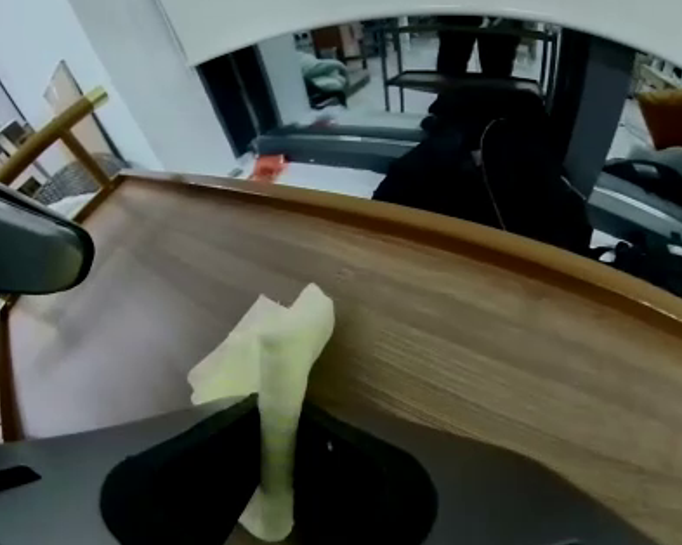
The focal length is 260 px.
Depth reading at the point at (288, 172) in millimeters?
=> 739 millimetres
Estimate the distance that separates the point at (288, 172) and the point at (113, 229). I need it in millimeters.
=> 581 millimetres
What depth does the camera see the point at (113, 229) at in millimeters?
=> 224 millimetres
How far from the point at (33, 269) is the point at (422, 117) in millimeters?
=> 1057 millimetres
